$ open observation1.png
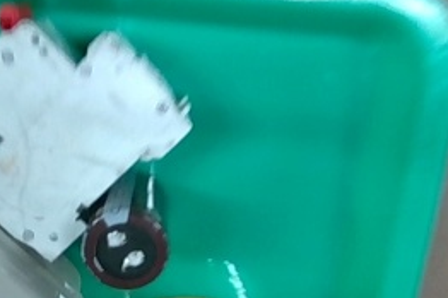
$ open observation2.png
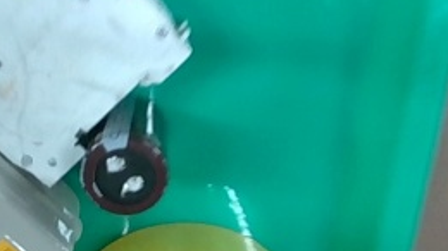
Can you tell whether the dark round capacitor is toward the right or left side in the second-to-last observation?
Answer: left
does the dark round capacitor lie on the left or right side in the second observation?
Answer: left
